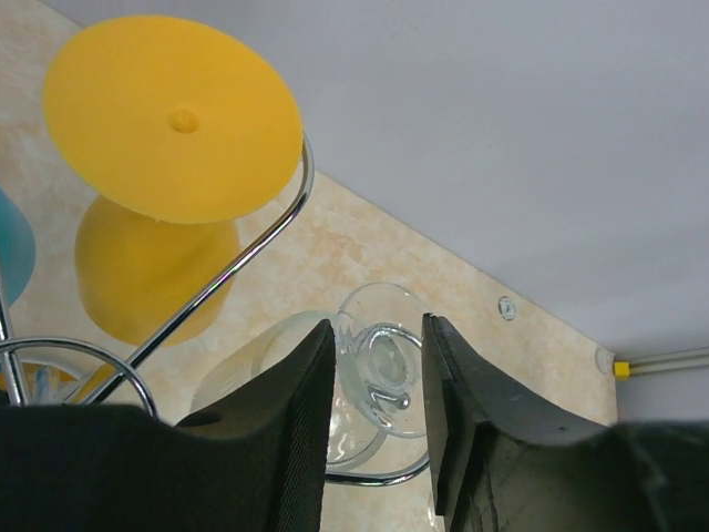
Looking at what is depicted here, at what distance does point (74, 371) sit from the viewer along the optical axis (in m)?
0.397

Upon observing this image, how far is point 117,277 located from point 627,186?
0.546 meters

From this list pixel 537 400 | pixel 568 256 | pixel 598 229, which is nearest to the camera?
pixel 537 400

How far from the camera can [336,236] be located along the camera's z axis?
0.611 metres

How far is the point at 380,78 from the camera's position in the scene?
483 millimetres

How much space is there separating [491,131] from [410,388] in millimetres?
413

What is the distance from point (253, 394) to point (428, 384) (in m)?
0.053

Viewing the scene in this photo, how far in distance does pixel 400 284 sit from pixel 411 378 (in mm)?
482

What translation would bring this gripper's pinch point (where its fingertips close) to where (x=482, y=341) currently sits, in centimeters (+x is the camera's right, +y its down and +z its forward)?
(18.4, 9.5, 56.4)

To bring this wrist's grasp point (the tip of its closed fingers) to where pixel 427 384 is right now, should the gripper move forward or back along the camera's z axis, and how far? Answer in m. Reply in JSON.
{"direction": "back", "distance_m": 0.020}

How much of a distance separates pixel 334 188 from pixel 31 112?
324 mm

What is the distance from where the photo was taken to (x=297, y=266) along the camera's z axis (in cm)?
56.3

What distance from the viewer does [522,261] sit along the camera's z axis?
72.1 cm

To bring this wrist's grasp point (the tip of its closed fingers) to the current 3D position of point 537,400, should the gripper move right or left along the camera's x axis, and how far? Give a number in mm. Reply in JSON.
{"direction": "right", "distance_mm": 23}

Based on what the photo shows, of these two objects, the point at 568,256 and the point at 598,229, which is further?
the point at 568,256

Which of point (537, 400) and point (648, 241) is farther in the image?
point (648, 241)

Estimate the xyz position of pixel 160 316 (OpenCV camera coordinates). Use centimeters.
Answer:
(-8.9, 2.3, 22.5)

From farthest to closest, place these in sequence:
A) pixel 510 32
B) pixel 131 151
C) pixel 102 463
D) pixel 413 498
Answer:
pixel 413 498 > pixel 510 32 > pixel 131 151 > pixel 102 463

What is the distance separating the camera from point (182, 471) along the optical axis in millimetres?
41

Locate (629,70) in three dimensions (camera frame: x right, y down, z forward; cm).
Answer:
(25.0, -17.8, 41.7)

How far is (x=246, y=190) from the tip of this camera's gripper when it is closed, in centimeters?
6.1

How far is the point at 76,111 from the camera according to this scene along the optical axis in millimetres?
142

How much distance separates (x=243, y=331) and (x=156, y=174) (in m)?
0.374

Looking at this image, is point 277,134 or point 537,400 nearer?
point 537,400

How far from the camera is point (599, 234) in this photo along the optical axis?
2.061 ft

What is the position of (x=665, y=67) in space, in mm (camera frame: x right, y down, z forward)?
(277, -178, 407)

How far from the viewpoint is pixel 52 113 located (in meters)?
0.138
